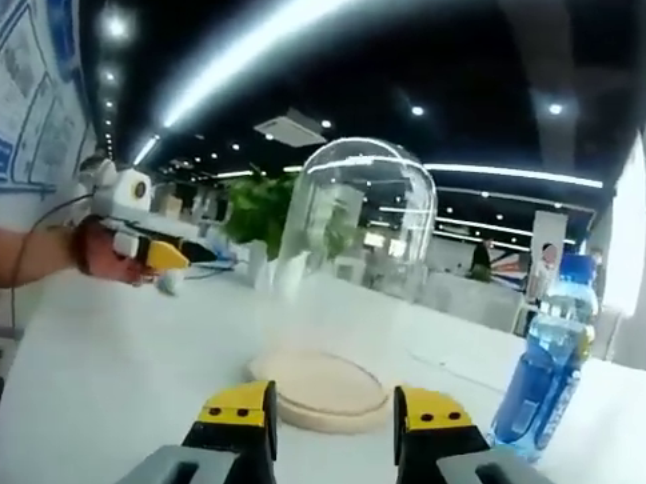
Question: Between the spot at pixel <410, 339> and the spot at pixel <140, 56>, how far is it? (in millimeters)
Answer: 4253 mm

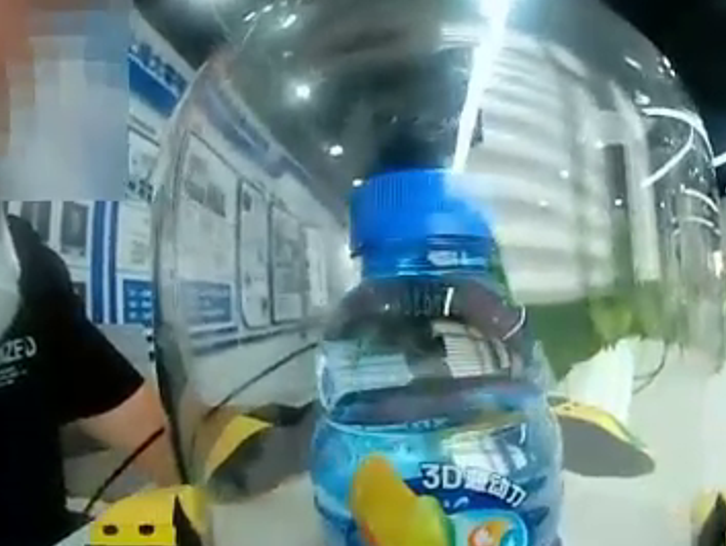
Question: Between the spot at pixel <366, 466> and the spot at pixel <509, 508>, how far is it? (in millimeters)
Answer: 32 mm

